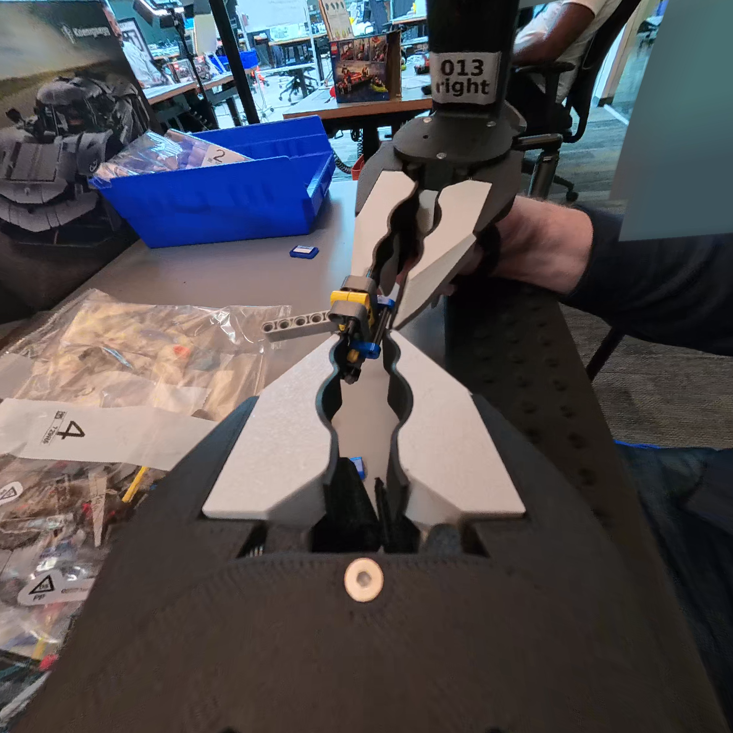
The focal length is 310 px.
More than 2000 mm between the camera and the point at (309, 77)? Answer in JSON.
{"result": true}

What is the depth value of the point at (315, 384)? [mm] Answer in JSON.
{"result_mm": 99}

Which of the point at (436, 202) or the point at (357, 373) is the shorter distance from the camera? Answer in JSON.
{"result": "point at (357, 373)"}

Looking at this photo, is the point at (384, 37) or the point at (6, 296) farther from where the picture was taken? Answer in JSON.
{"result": "point at (384, 37)"}

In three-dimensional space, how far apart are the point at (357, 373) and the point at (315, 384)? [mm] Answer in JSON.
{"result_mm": 51}

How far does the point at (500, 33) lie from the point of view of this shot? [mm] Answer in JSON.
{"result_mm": 153}

